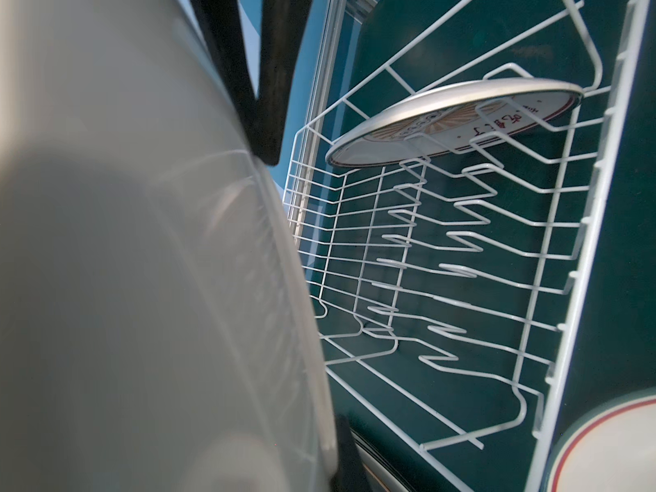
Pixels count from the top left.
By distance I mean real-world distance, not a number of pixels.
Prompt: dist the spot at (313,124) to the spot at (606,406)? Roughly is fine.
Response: 54 centimeters

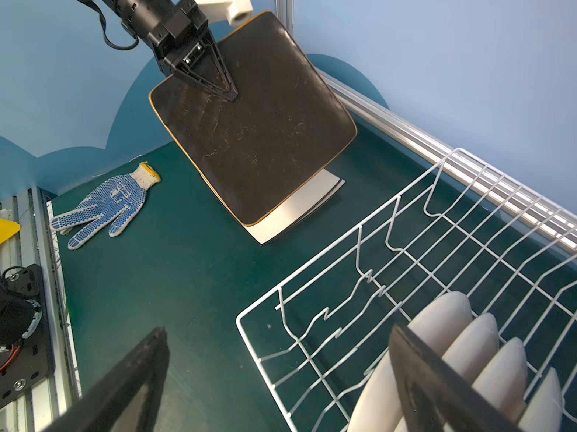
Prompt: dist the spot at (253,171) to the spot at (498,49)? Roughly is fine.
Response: 41 centimeters

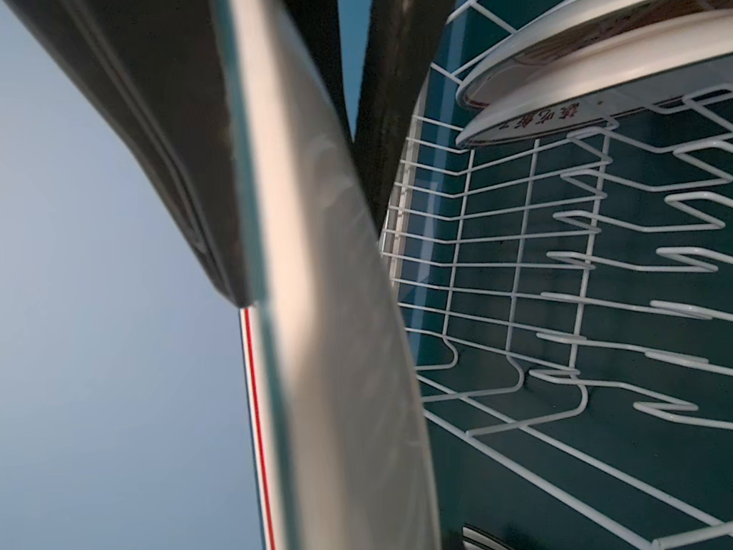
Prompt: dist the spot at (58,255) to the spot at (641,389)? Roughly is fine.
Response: 51 centimeters

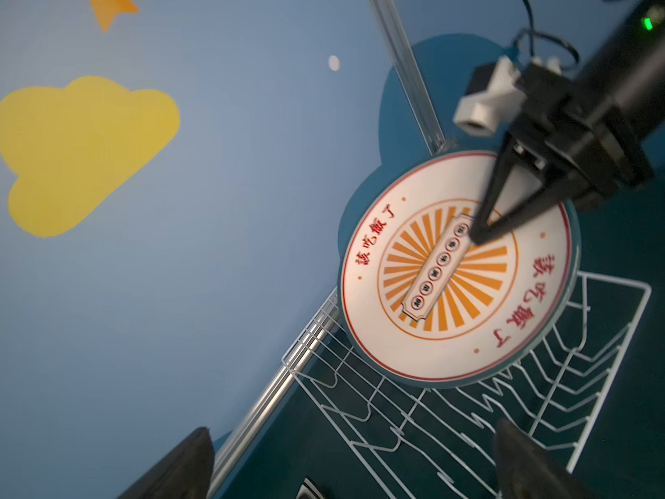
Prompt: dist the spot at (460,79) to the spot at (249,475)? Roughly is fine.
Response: 92 centimeters

